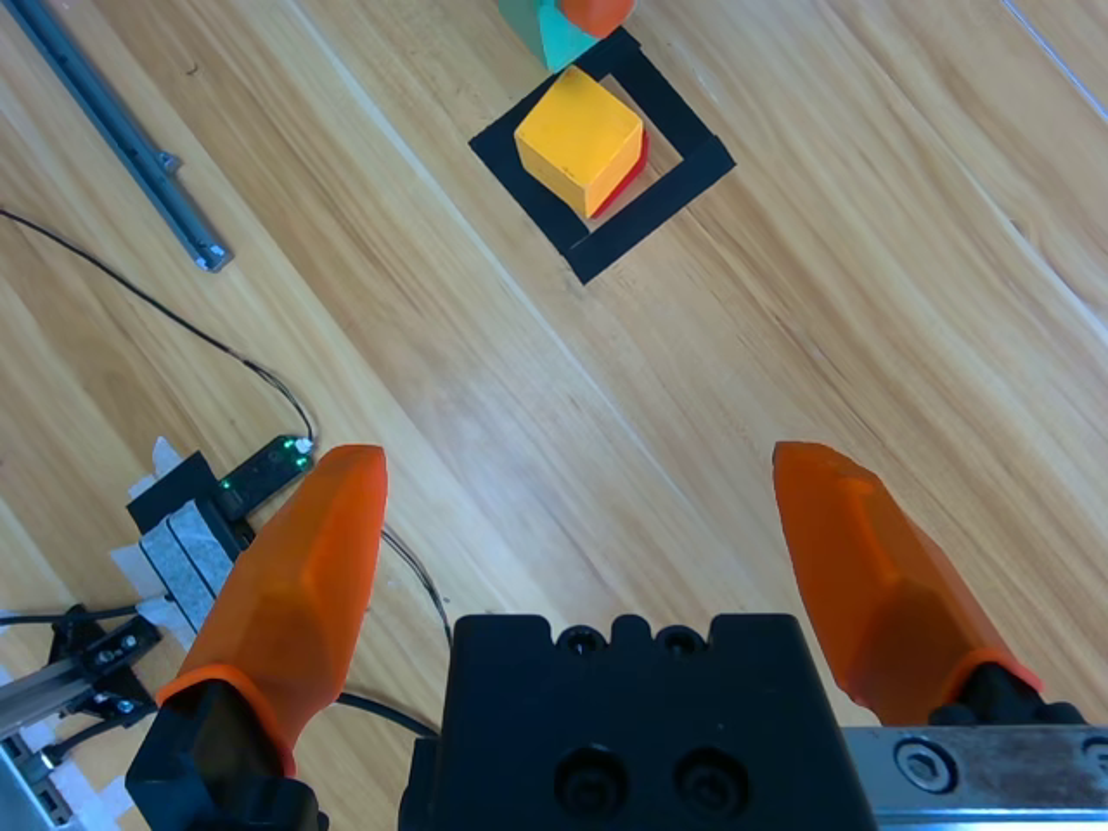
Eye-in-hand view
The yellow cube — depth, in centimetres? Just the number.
30.4
